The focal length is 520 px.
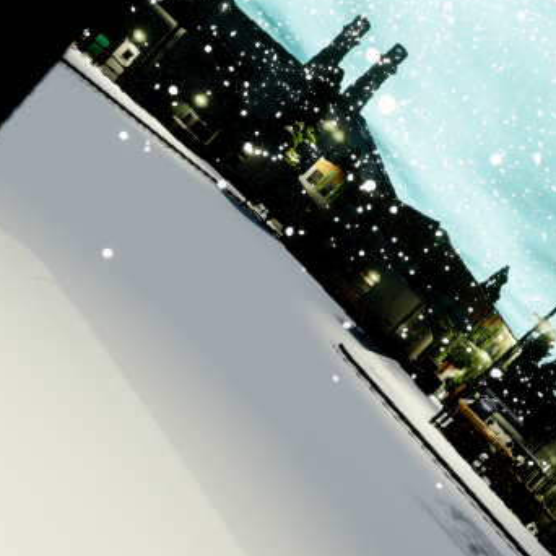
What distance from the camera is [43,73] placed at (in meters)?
0.29

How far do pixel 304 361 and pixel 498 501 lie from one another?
12599 millimetres

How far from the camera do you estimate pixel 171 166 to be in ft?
80.0

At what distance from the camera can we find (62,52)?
287 millimetres

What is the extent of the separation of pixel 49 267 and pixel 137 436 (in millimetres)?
3111

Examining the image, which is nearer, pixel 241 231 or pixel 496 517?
pixel 496 517

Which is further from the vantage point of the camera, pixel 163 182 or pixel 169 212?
pixel 163 182

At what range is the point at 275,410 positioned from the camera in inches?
368

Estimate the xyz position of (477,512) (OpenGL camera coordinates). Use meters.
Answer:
(6.69, -7.89, -16.77)

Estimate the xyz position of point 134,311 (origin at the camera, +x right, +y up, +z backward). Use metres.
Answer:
(-2.16, -0.52, -7.97)

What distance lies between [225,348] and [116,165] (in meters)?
7.89

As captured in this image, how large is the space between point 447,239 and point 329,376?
102 feet

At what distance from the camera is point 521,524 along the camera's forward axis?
20.8 meters

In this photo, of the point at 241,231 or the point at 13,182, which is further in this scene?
the point at 241,231

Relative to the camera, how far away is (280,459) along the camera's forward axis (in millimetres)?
7808

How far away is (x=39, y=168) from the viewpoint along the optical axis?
9.84 meters

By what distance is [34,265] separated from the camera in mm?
6021

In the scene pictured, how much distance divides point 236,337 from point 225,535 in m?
6.54

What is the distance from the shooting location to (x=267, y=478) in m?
6.97

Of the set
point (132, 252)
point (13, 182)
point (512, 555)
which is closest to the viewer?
point (13, 182)

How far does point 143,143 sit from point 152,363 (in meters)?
17.9

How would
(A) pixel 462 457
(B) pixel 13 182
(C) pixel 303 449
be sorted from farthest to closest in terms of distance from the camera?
(A) pixel 462 457
(C) pixel 303 449
(B) pixel 13 182

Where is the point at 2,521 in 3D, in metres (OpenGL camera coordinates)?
(-1.66, -1.48, -3.18)
